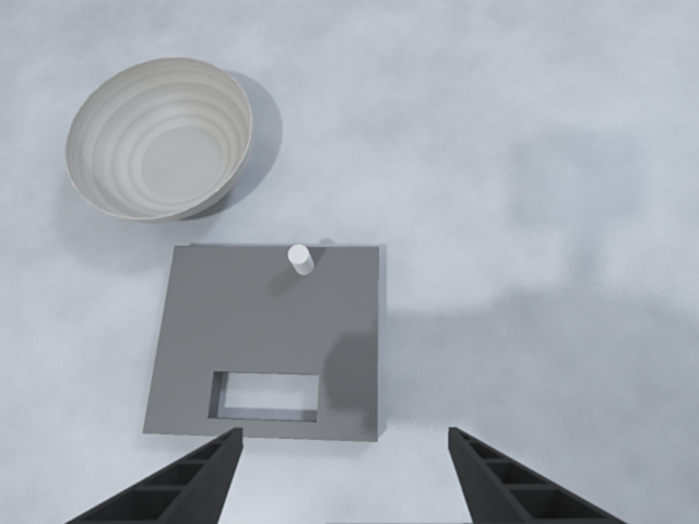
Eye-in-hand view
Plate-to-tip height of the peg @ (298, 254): 20 mm
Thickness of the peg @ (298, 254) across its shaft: 11 mm
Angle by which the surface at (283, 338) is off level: 0 degrees
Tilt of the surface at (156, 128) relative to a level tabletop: 28 degrees
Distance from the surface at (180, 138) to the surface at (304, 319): 158 mm
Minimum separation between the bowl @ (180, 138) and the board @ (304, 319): 14 mm
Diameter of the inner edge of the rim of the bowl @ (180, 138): 113 mm
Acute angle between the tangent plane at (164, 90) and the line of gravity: 44 degrees
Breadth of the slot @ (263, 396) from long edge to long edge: 24 mm
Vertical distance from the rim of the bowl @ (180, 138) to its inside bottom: 32 mm
